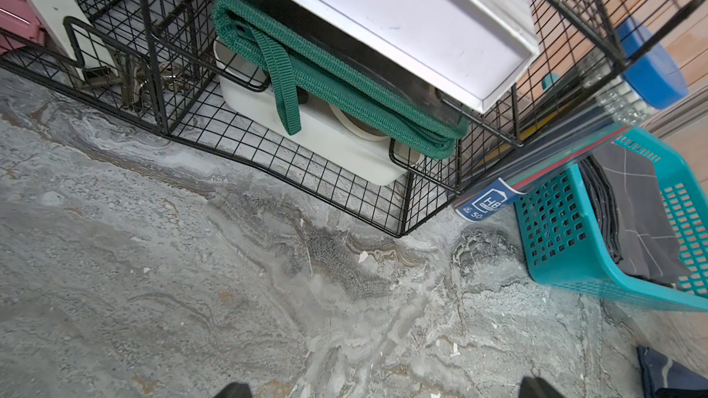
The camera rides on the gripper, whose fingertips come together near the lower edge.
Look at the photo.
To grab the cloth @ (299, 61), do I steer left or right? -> The cloth @ (299, 61) lies to the gripper's left.
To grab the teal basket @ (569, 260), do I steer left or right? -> The teal basket @ (569, 260) lies to the gripper's right.
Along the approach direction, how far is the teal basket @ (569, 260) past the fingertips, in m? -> Ignoring sideways offset, the teal basket @ (569, 260) is ahead of the fingertips along the gripper's pointing direction by 0.188 meters.
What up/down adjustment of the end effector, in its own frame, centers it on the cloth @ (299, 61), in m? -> For the arm to point straight at the cloth @ (299, 61), its up/down shift in the gripper's frame is 0.085 meters up.
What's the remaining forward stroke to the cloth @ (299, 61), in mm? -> Measured along the approach axis, the fingertips are short of the cloth @ (299, 61) by 145 millimeters.
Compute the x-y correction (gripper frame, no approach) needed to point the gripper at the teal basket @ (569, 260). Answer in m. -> In the gripper's own frame, pointing the fingers straight at the teal basket @ (569, 260) calls for a shift of 0.184 meters right and 0.083 meters down.
